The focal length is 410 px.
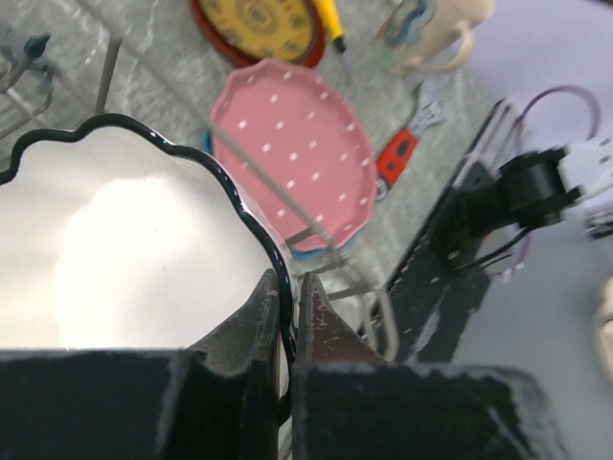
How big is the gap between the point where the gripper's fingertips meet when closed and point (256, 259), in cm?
2.1

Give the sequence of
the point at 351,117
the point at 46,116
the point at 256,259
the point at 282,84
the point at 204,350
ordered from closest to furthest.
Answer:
the point at 204,350, the point at 256,259, the point at 46,116, the point at 282,84, the point at 351,117

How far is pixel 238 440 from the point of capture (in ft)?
0.18

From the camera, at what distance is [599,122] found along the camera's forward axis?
26.18 inches

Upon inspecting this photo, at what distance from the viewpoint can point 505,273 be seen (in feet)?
1.91

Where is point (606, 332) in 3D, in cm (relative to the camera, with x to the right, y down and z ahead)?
(49.1, 16.6, 65.8)

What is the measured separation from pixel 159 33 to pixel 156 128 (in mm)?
108

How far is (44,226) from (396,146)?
17.13 inches

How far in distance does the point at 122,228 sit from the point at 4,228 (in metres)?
0.04

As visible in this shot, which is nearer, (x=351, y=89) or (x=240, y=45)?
(x=240, y=45)

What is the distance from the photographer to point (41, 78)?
0.34m

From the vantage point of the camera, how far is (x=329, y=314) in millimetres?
101

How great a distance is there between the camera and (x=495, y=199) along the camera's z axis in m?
0.52

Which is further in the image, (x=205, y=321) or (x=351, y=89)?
(x=351, y=89)

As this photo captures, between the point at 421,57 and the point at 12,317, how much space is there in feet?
1.76

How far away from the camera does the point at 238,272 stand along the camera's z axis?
16.5 centimetres

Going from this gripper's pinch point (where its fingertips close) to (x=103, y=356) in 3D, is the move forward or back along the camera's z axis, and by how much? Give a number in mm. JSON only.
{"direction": "back", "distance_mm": 114}

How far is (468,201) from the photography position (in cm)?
55.1

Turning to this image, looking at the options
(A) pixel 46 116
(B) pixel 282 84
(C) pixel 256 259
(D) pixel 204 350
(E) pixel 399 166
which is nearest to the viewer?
(D) pixel 204 350

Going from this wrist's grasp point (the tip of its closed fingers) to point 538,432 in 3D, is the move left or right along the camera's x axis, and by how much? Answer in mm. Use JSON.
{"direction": "right", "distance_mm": 21}

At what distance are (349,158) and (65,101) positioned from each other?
0.28 meters

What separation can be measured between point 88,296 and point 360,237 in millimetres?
335

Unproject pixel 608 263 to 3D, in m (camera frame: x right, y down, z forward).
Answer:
(0.573, 0.062, 0.764)

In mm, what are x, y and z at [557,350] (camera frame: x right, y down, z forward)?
(373, 178, 599)

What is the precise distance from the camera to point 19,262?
16.6cm

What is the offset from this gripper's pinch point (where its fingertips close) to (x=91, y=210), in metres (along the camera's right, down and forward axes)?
(-0.086, -0.027, 0.023)

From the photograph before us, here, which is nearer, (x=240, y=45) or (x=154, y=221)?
(x=154, y=221)
